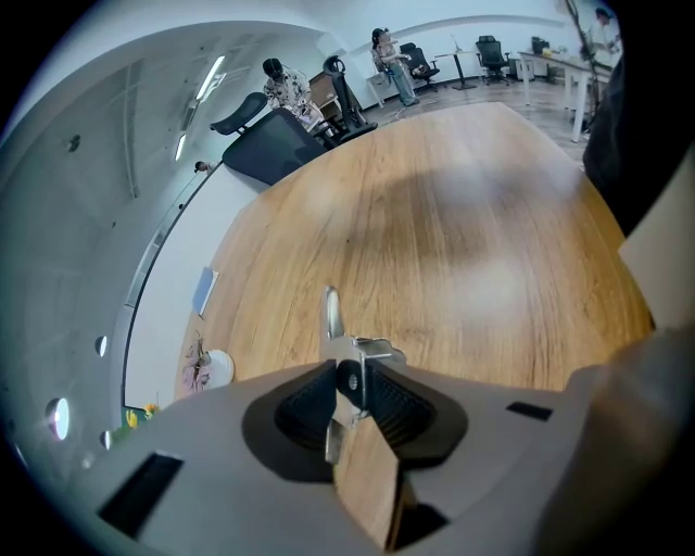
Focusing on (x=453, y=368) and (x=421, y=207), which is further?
(x=421, y=207)

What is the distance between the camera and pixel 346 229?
0.210 metres

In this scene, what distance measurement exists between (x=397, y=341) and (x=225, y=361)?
24.7 centimetres

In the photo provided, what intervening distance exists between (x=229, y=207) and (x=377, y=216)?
30.82 inches

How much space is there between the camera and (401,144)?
237mm

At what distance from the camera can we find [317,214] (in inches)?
10.37

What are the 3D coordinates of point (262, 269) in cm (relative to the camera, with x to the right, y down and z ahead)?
(-15.9, -1.6, 28.3)

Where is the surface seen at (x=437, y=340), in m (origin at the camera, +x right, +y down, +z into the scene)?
(0.067, 0.047, 0.110)

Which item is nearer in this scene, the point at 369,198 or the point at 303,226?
the point at 369,198

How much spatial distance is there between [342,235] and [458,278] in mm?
145

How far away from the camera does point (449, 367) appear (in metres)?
0.097

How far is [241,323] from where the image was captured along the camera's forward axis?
0.820 feet

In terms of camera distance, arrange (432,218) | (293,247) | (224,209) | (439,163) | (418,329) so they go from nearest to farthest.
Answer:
1. (418,329)
2. (432,218)
3. (439,163)
4. (293,247)
5. (224,209)

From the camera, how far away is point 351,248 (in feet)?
0.630

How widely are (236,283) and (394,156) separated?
40.4cm

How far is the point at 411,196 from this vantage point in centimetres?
17.9

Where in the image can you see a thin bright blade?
[331, 312]

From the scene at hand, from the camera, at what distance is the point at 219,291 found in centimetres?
36.9
